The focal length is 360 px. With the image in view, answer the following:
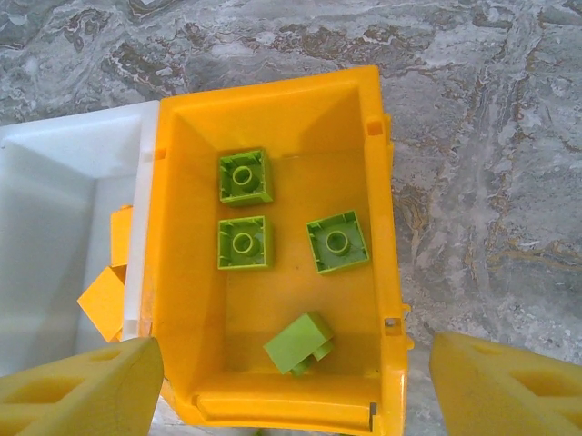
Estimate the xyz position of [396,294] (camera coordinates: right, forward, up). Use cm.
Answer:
(4.3, 14.5, -3.1)

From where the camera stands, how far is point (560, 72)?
22.5 cm

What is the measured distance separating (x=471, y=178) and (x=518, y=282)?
0.068 m

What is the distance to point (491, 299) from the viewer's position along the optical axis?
0.205 metres

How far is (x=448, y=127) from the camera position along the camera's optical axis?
0.769ft

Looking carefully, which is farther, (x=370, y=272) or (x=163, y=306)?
(x=370, y=272)

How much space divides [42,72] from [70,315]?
247 mm

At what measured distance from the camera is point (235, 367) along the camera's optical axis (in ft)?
0.746

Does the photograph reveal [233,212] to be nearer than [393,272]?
No

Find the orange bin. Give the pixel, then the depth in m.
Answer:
[273,118], 0.202 m

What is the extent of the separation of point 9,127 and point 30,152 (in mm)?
18

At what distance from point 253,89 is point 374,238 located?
0.100 meters

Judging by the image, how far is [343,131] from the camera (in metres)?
0.215

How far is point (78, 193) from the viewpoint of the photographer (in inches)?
10.86

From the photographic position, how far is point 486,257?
0.690ft

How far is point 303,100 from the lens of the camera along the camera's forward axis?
18.4 cm

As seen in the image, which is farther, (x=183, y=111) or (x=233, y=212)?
(x=233, y=212)

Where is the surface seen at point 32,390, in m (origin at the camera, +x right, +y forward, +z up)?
(-0.051, 0.069, -0.034)
